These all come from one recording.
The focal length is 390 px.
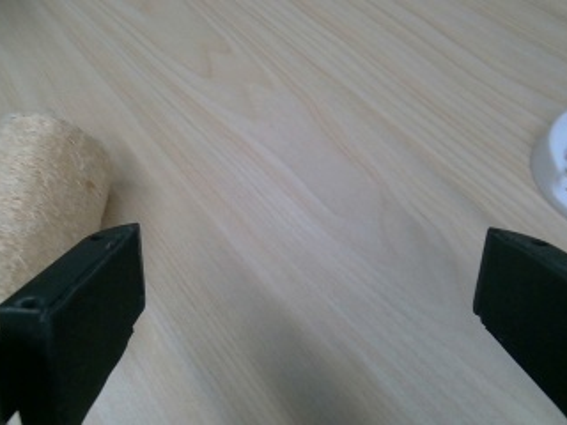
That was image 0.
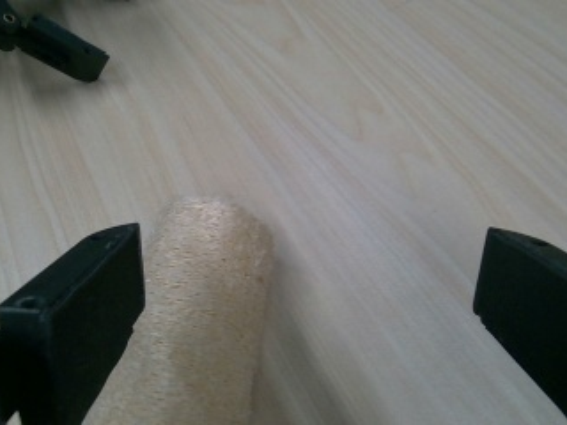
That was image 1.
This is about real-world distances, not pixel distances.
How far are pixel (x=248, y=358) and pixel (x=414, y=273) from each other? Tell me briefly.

It comes to 3.3 inches.

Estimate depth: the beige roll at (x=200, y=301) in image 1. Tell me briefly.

4.6 inches or so.

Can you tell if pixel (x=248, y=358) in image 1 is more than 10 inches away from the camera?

nope

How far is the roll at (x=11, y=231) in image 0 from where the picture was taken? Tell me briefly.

The depth is 4.7 inches.

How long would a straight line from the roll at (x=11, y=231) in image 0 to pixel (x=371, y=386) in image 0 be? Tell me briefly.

It comes to 5.3 inches.

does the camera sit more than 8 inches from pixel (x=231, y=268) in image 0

nope

